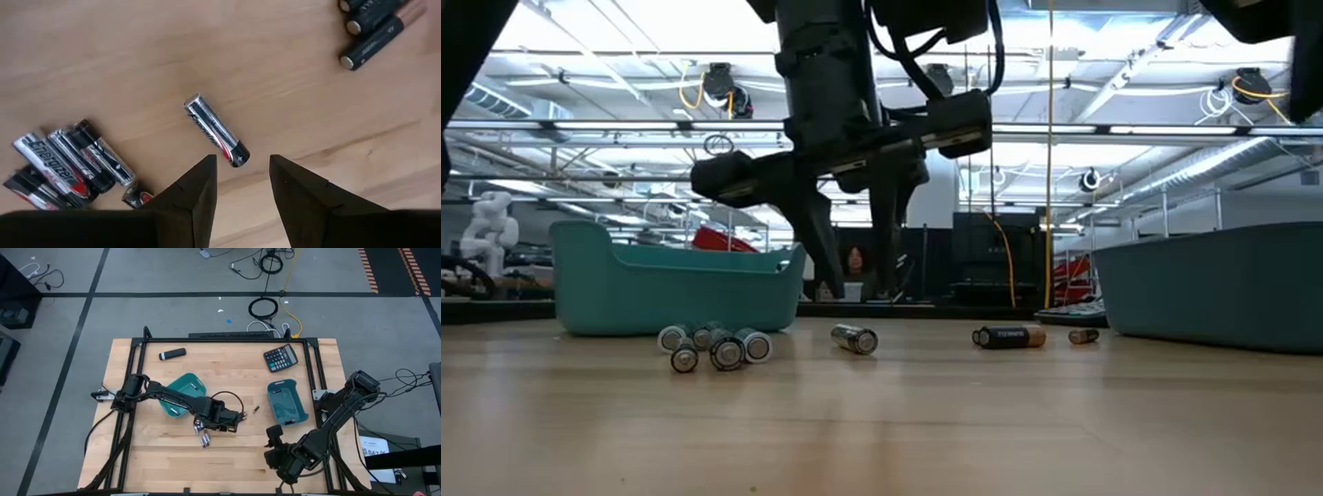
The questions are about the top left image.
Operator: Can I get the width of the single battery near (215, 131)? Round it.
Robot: 1 centimeter
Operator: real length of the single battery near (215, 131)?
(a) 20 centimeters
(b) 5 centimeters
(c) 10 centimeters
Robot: b
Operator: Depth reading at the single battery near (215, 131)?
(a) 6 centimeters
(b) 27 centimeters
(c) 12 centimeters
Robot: c
